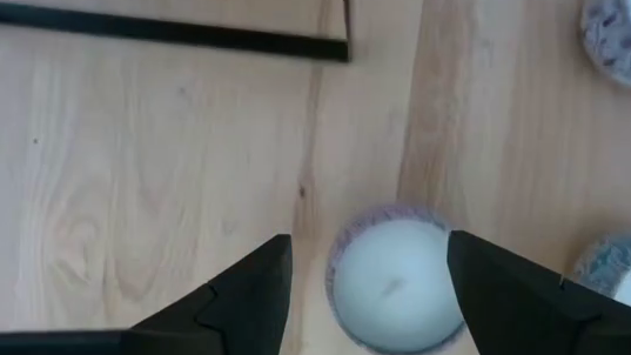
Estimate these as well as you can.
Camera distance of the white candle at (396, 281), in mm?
149 millimetres.
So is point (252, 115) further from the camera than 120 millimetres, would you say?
Yes.
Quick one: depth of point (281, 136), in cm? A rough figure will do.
18 centimetres.
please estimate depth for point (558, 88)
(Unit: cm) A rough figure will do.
17 centimetres.
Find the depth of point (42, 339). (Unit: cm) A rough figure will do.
4 centimetres.
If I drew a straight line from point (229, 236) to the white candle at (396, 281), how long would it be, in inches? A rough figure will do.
3 inches.
